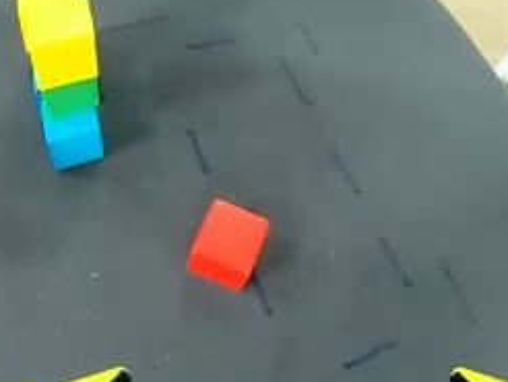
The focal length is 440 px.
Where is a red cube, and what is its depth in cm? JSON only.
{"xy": [226, 248], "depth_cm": 20.2}
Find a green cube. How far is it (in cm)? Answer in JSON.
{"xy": [75, 98], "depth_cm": 18.7}
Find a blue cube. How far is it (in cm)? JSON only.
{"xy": [75, 143], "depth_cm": 20.8}
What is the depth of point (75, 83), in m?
0.180
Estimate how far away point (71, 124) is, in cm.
20.0
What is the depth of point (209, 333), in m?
0.211
